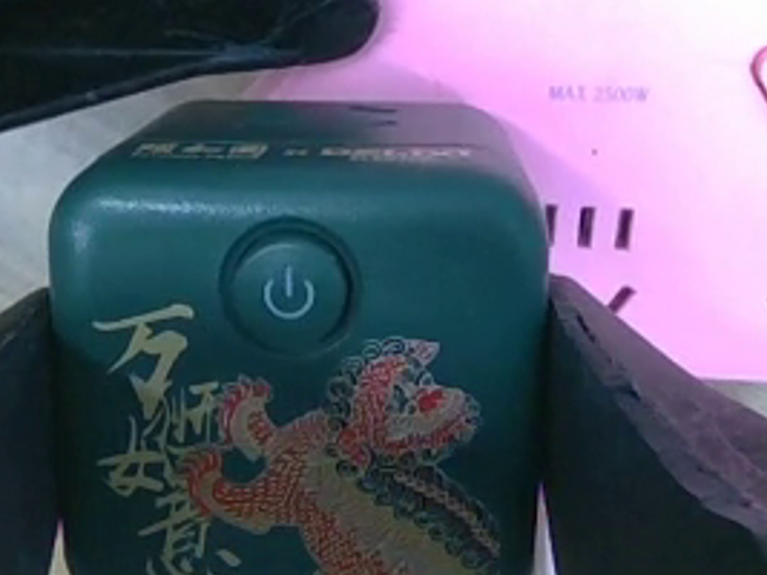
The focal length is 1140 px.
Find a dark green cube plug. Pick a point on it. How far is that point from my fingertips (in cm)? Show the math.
Where the fingertips would meet: pixel (303, 310), depth: about 14.9 cm
Dark green cube plug: pixel (303, 286), depth: about 12.3 cm
Ahead = object depth - fingertip depth = 12.3 - 14.9 = -2.6 cm
Right of the fingertips: about 0.1 cm
Down from the fingertips: about -0.6 cm
Distance = sqrt(ahead^2 + right^2 + down^2) = sqrt((-2.6)^2 + 0.1^2 + (-0.6)^2) = 2.7 cm
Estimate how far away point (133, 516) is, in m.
0.130
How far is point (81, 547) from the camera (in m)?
0.132
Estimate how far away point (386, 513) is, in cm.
12.9
